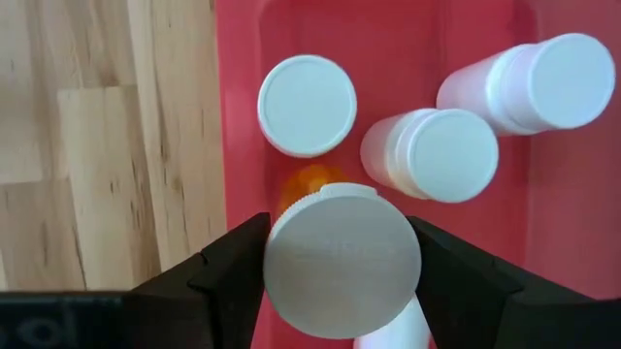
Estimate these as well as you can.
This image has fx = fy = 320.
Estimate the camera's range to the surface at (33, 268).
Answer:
Estimated at 7.2 in.
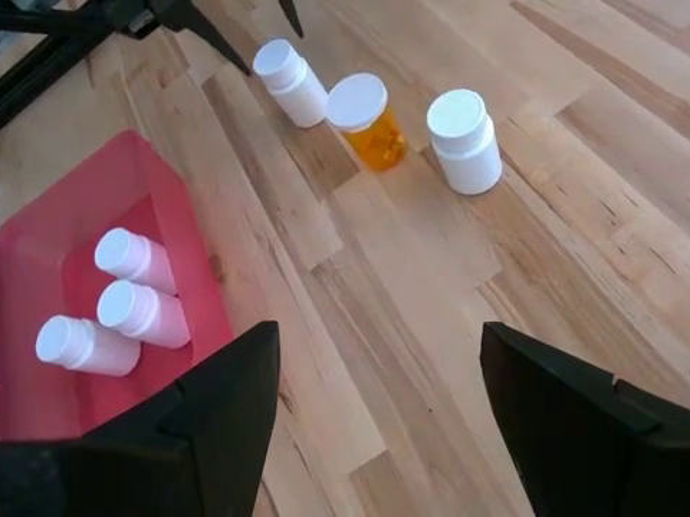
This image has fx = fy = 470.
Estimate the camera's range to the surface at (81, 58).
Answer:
Estimated at 25.3 in.
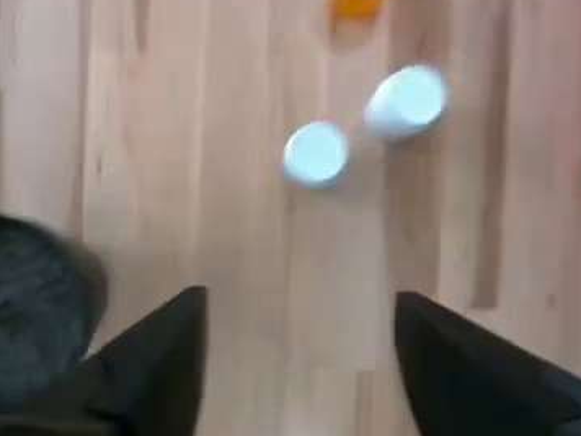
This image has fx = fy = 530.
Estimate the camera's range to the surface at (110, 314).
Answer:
Estimated at 15.3 in.
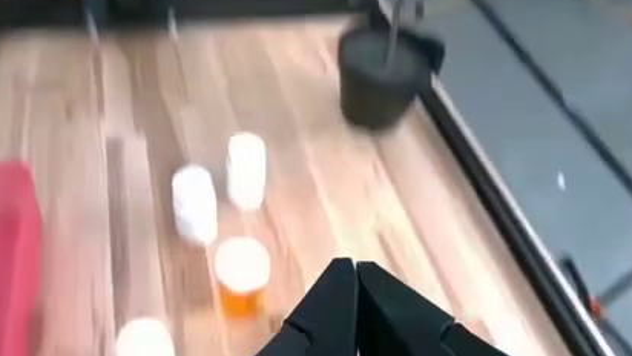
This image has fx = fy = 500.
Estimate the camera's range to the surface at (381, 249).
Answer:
Estimated at 20.5 in.
